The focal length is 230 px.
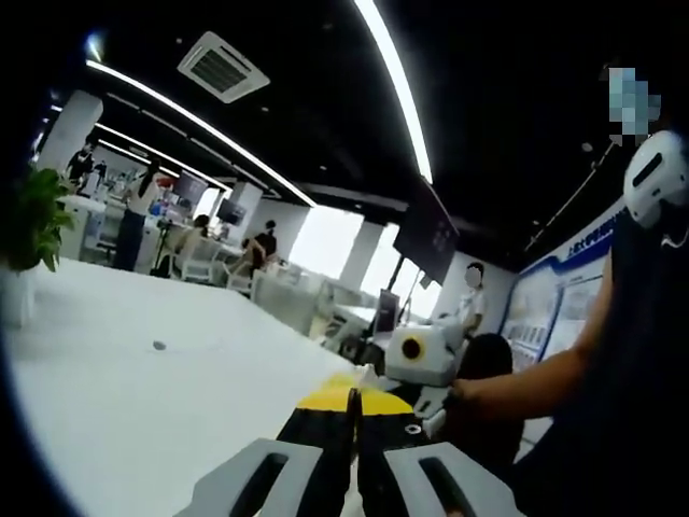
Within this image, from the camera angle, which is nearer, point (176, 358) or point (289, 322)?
point (176, 358)

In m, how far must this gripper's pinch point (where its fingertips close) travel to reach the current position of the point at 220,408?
0.397

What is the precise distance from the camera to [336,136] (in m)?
2.813

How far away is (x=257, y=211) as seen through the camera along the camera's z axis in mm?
6012

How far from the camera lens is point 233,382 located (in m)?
0.447

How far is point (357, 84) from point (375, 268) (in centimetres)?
369.0

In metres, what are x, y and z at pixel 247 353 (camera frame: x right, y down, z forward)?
(-0.333, 0.224, 0.617)

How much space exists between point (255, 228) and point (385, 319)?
5.908m

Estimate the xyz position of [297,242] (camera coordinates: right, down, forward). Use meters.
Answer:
(-1.470, -0.950, 5.577)

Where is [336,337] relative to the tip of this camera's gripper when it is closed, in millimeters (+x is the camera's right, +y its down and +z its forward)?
(-202, 547, 2215)

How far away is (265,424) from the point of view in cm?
36.3

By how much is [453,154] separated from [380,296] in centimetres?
225.1

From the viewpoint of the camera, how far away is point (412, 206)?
0.880 m

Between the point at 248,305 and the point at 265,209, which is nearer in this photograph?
the point at 248,305

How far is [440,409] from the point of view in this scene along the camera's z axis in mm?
187

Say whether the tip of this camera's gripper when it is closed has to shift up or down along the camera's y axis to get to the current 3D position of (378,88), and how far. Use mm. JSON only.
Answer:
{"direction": "up", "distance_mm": 2017}

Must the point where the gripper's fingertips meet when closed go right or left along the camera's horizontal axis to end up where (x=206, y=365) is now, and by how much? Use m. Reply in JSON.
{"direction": "left", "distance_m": 0.368}

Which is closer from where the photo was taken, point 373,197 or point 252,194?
point 373,197

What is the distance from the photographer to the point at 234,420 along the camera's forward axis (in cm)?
33.0

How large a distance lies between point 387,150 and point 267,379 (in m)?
3.187

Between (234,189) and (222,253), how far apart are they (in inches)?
134.37

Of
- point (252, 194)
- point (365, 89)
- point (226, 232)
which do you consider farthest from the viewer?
point (252, 194)

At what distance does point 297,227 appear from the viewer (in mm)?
5552

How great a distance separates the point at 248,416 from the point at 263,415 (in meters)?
0.036

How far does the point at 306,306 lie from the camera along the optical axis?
3.854 feet

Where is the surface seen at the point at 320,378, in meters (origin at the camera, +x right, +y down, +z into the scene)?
(-0.114, 0.312, 0.676)

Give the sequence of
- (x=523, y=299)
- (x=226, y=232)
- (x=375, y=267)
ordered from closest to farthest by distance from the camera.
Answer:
(x=523, y=299) → (x=226, y=232) → (x=375, y=267)
